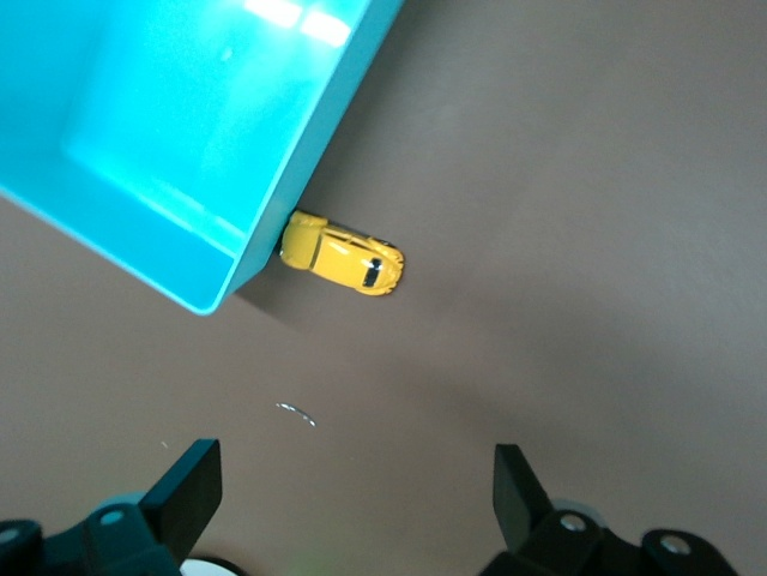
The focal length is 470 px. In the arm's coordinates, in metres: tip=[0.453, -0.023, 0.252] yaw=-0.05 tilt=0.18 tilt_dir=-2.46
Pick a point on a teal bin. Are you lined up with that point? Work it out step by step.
Teal bin: at (169, 125)
Where the gripper would land: (414, 301)
Gap right in the picture: about -0.215 m
Gap up in the picture: about 0.160 m
Picture right, in the arm's axes = (cos(yaw), sin(yaw)) = (cos(-0.05), sin(-0.05)) = (0.999, -0.050)
Picture up, in the arm's axes = (-sin(yaw), cos(yaw)) = (0.050, 0.999)
Move = gap right * picture right + gap up * picture up = -0.215 * (0.999, -0.050) + 0.160 * (0.050, 0.999) = (-0.207, 0.171) m
Target = tip + move = (0.453, -0.023) + (-0.207, 0.171) = (0.246, 0.148) m
Length of the move = sqrt((-0.207)^2 + 0.171^2) = 0.268 m
Lined up (within 0.02 m)? 0.268 >= 0.02, so no
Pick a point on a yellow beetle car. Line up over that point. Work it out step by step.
Yellow beetle car: at (350, 258)
Where the gripper would land: (414, 301)
Gap right in the picture: about -0.052 m
Gap up in the picture: about 0.042 m
Picture right, in the arm's axes = (cos(yaw), sin(yaw)) = (cos(-0.05), sin(-0.05)) = (0.999, -0.050)
Picture up, in the arm's axes = (-sin(yaw), cos(yaw)) = (0.050, 0.999)
Move = gap right * picture right + gap up * picture up = -0.052 * (0.999, -0.050) + 0.042 * (0.050, 0.999) = (-0.050, 0.045) m
Target = tip + move = (0.453, -0.023) + (-0.050, 0.045) = (0.403, 0.022) m
Length of the move = sqrt((-0.050)^2 + 0.045^2) = 0.067 m
Lined up before the move (within 0.02 m)? 0.067 >= 0.02, so no
